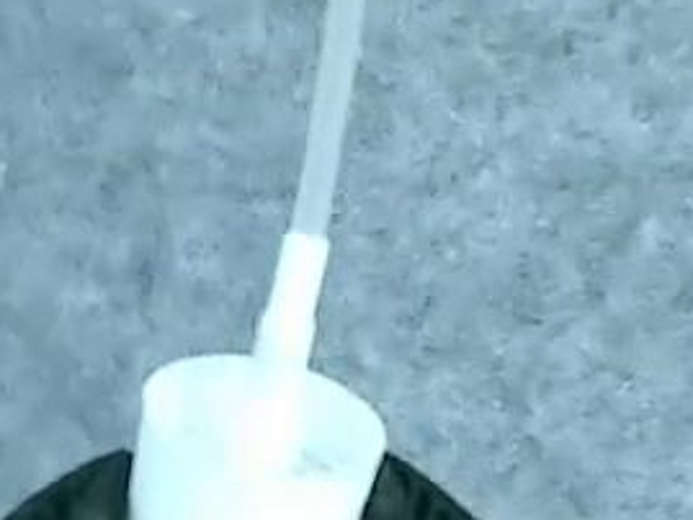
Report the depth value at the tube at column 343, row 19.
18.9 cm
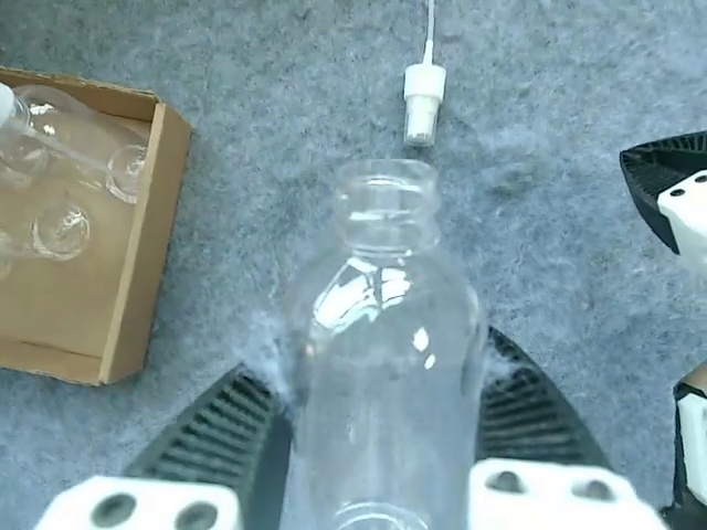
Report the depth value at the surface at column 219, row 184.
30.4 cm
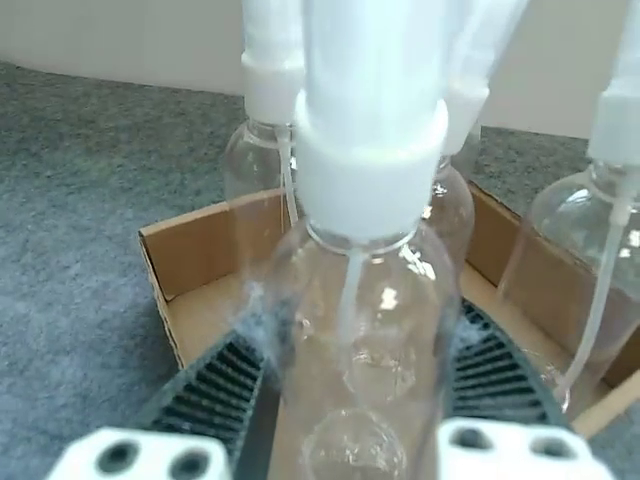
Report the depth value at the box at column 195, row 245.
23.0 cm
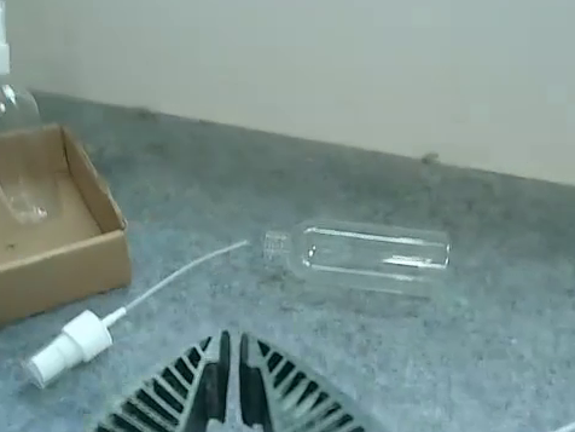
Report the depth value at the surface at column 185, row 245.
36.8 cm
